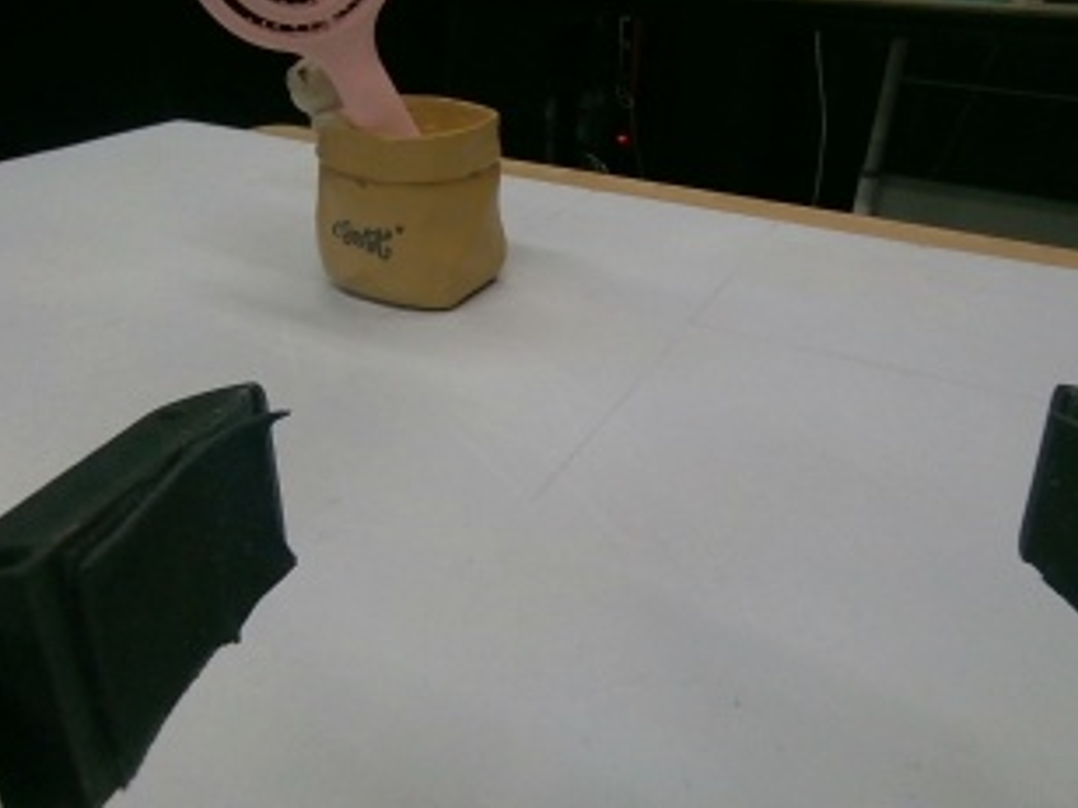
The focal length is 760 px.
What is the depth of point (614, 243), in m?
0.412
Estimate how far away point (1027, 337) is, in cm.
31.9
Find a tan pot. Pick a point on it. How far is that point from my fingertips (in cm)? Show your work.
Where the fingertips would meet: pixel (646, 432), depth ≈ 11.2 cm
Tan pot: pixel (411, 232), depth ≈ 31.3 cm
Forward = object depth - fingertip depth = 31.3 - 11.2 = 20.1 cm
Right of the fingertips ≈ -8.1 cm
Down from the fingertips ≈ -7.0 cm
Total distance = √(forward² + right² + down²) = √(20.1² + (-8.1)² + (-7.0)²) = 22.8 cm
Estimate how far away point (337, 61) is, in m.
0.293
